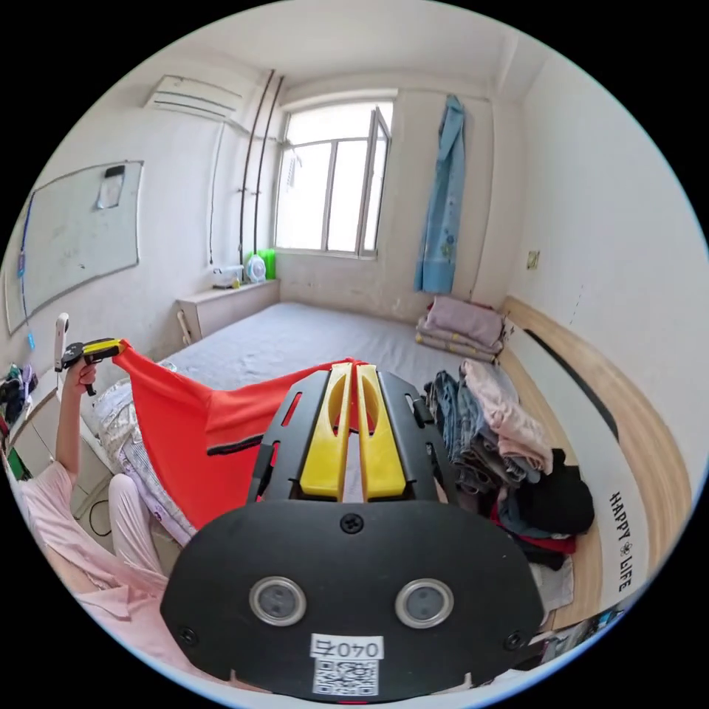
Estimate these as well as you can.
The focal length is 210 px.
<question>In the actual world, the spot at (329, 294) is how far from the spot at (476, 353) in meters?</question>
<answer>Somewhere around 1.77 meters.</answer>
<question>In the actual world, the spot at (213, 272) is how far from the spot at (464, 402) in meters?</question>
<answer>Somewhere around 2.50 meters.</answer>
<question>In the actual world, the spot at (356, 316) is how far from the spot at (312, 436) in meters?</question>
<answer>Somewhere around 2.29 meters.</answer>
